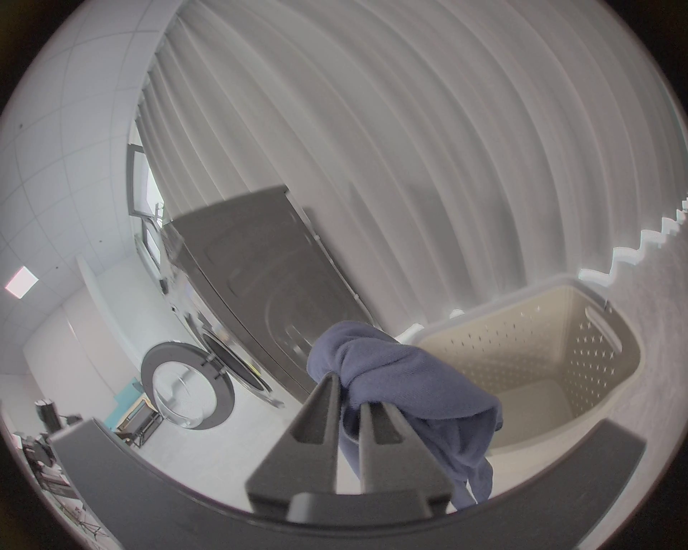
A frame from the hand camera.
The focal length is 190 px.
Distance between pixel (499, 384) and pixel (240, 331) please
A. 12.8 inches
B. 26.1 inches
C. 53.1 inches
B.
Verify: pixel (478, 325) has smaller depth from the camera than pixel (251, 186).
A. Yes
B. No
A.
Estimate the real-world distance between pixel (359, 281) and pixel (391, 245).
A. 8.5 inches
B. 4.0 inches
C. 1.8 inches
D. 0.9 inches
A.
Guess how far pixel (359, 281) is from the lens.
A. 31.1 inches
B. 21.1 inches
A.
